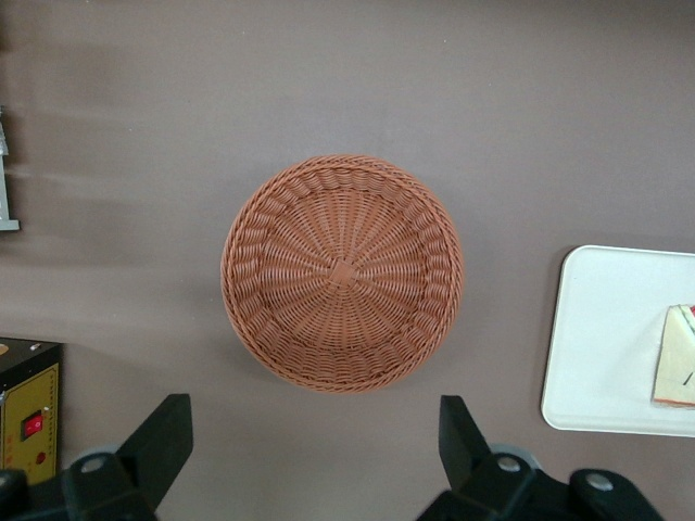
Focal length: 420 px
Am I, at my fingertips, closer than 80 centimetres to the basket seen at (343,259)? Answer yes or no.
yes
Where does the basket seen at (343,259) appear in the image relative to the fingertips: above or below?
above
